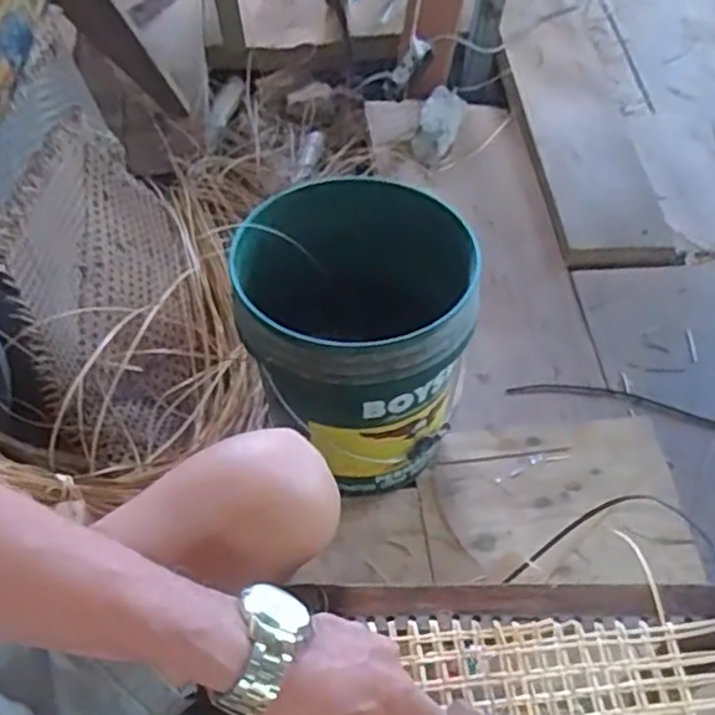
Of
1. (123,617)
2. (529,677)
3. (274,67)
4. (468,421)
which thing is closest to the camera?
(123,617)

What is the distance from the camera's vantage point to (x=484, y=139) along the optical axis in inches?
59.62

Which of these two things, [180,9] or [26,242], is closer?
[26,242]

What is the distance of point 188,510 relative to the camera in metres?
0.43

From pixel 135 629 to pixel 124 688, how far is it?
116mm

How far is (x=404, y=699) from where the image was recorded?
38.2 centimetres

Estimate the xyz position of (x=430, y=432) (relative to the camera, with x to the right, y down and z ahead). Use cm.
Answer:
(9.7, 11.0, 96.5)

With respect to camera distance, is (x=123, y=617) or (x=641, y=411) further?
(x=641, y=411)

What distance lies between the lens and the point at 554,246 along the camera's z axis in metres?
1.35

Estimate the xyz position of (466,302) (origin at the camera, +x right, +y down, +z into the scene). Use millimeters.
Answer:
(120, -49, 824)

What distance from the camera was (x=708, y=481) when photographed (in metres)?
1.08

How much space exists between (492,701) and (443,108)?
1247 millimetres

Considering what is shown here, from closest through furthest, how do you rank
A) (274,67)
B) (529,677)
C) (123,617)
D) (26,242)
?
1. (123,617)
2. (529,677)
3. (26,242)
4. (274,67)

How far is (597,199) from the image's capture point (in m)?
1.42

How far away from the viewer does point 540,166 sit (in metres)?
1.47

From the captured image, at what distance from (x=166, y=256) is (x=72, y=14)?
57.2 centimetres

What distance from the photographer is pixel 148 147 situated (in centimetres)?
143.8

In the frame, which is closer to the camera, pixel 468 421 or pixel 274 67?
pixel 468 421

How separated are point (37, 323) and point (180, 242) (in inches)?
15.48

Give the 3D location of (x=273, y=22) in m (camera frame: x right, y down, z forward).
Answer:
(-0.183, -0.703, 1.814)

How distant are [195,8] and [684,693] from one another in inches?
68.76

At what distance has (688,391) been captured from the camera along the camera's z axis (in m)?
1.17

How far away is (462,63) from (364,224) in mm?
837
